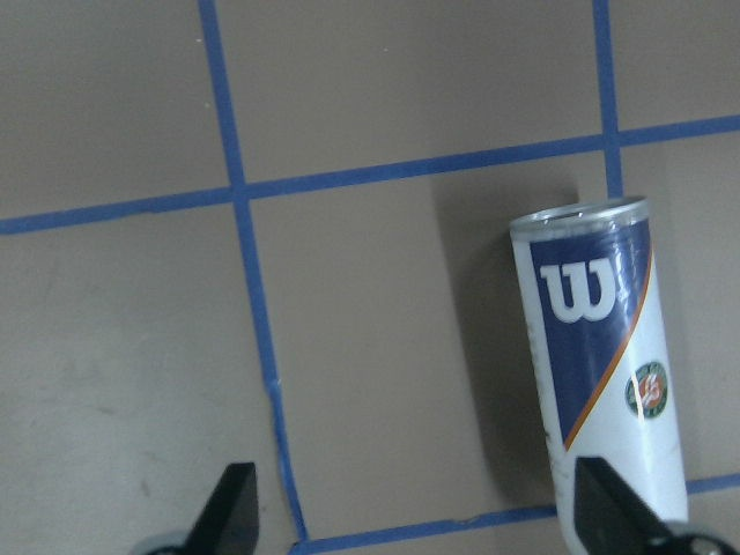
Query: is the camera less than 18 cm away from the surface at (115,183)
Answer yes or no.
Result: no
Query: Could you check if the surface at (256,128) is closer to the camera than 20 cm? Answer yes or no.
Result: no
Query: Q: distance between the surface at (119,60) and the surface at (671,322), in cm?
Result: 38.9 cm
